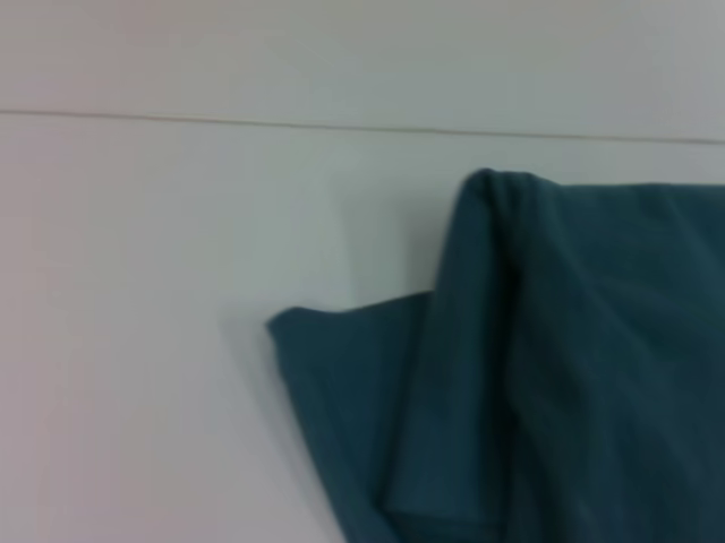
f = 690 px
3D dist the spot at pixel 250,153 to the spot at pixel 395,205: 0.062 meters
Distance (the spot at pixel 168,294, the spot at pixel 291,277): 0.043 meters
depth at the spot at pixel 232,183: 0.266 meters
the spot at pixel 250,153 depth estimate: 0.279 meters
